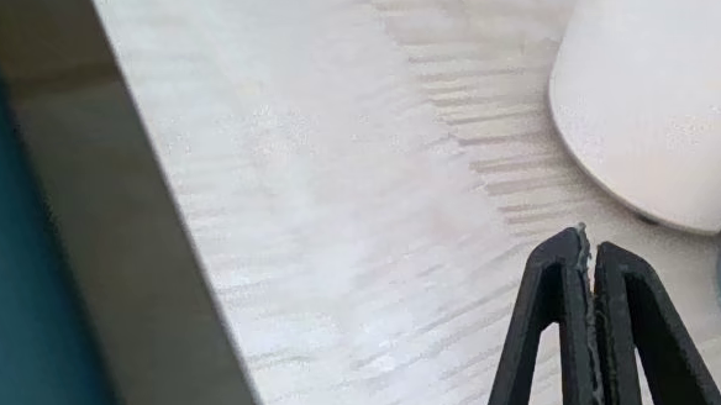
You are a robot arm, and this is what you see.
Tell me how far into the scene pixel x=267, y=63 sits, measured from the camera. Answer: Close to 23.4 in.
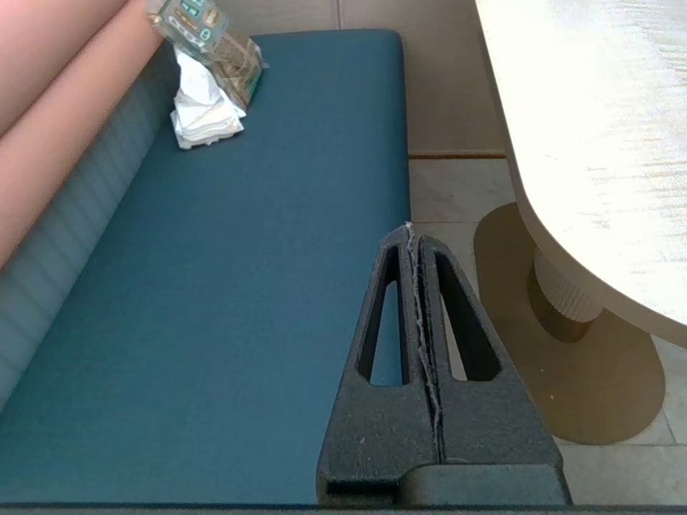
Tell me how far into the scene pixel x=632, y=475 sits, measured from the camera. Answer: Close to 36.0 in.
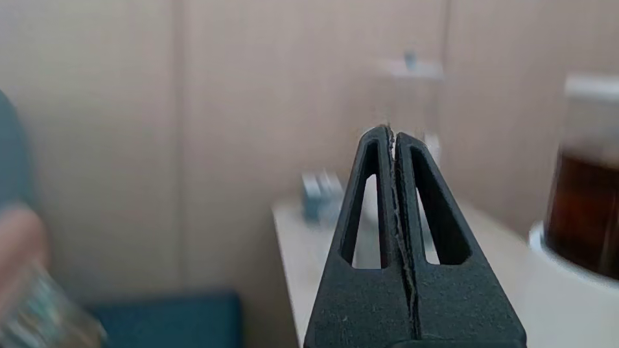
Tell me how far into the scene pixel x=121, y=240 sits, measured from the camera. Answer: Close to 51.6 in.
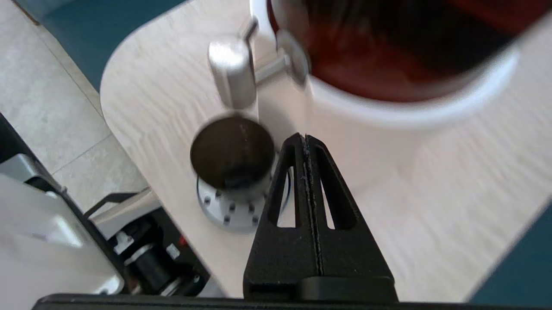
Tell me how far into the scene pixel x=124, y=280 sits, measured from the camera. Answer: Close to 16.5 in.
